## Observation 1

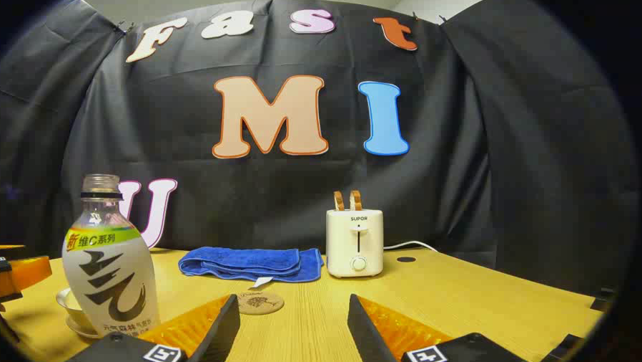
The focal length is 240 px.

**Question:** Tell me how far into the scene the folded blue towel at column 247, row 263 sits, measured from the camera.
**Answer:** The z-distance from the camera to the folded blue towel at column 247, row 263 is 17.8 inches.

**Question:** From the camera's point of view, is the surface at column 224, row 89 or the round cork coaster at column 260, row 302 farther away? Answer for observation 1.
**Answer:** Measured from the camera, the farther of the round cork coaster at column 260, row 302 and the surface at column 224, row 89 is the surface at column 224, row 89.

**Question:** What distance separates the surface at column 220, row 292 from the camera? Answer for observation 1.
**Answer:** In camera coordinates, the surface at column 220, row 292 has a depth of 12.8 inches.

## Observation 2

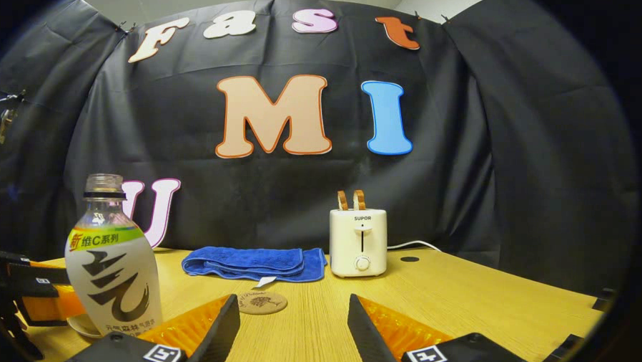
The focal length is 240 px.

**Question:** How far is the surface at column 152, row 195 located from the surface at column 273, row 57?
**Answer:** From the surface at column 152, row 195 to the surface at column 273, row 57 it is 27.2 inches.

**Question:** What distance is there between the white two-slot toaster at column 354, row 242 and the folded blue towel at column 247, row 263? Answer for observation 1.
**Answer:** The white two-slot toaster at column 354, row 242 and the folded blue towel at column 247, row 263 are 9.3 inches apart.

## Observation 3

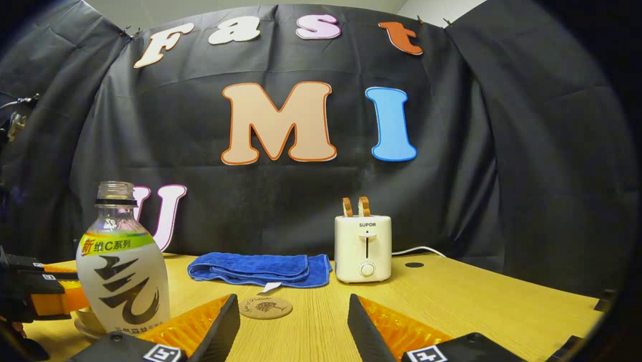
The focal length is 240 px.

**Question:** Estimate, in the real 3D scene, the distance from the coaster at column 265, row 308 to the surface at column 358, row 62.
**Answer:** The estimated distance from the surface at column 358, row 62 to the coaster at column 265, row 308 is 34.9 inches.

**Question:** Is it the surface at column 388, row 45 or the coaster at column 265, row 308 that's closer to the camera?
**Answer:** Comparing the surface at column 388, row 45 and the coaster at column 265, row 308, the smaller distance from the camera belongs to the coaster at column 265, row 308.

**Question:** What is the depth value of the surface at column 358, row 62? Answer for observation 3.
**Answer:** The surface at column 358, row 62 sits 29.1 inches from the camera.

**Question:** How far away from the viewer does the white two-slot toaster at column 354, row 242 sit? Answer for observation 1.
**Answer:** Relative to the camera, the white two-slot toaster at column 354, row 242 sits at a depth of 16.5 inches.

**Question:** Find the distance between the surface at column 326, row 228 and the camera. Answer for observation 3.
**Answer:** The camera sees the surface at column 326, row 228 at a depth of 25.7 inches.

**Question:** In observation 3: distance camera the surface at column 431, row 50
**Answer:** The photo places the surface at column 431, row 50 at a depth of 29.7 inches.

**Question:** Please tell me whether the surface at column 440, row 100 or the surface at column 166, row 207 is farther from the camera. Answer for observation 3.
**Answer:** Checking the surface at column 440, row 100 against the surface at column 166, row 207, the farther from the camera turns out to be the surface at column 440, row 100.

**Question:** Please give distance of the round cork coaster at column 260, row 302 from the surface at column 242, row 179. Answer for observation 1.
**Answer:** The segment joining the round cork coaster at column 260, row 302 and the surface at column 242, row 179 has a length of 17.2 inches.

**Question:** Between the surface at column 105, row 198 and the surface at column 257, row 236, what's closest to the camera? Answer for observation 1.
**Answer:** Between the surface at column 257, row 236 and the surface at column 105, row 198, the nearer to the camera turns out to be the surface at column 105, row 198.

